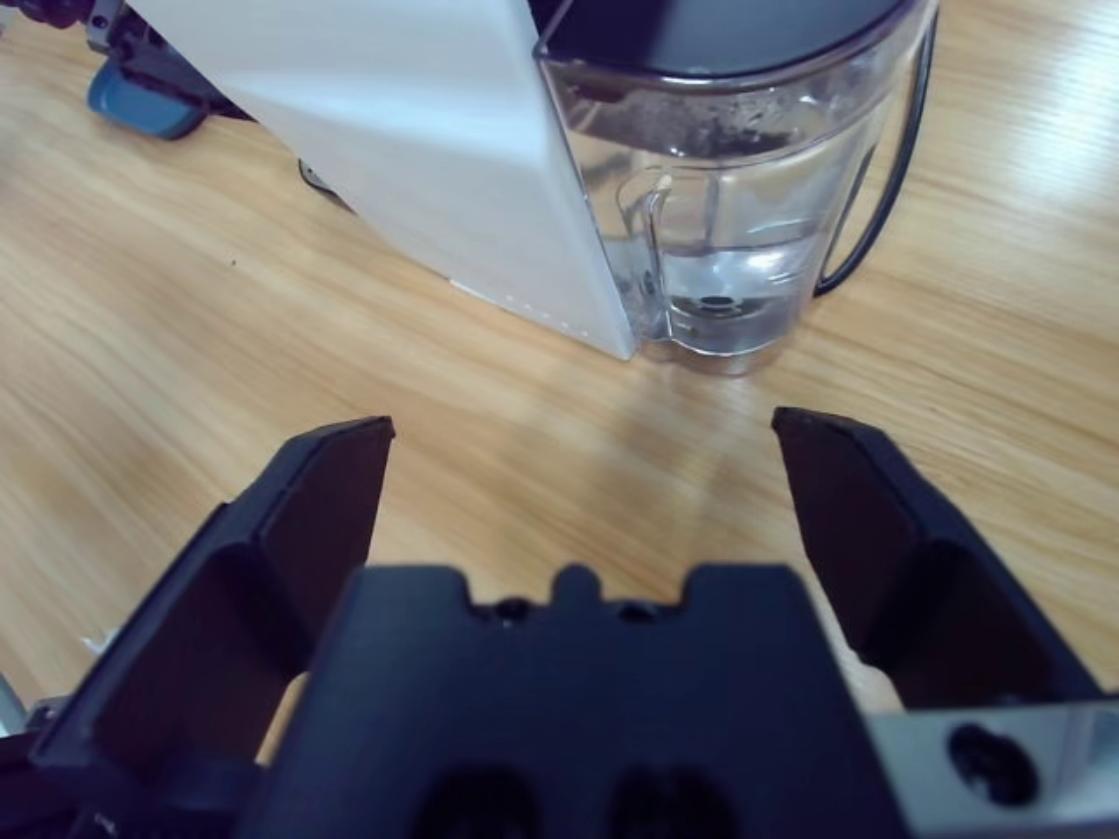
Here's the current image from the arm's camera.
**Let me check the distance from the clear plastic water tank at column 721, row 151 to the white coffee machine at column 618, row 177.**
My estimate is 3.4 centimetres.

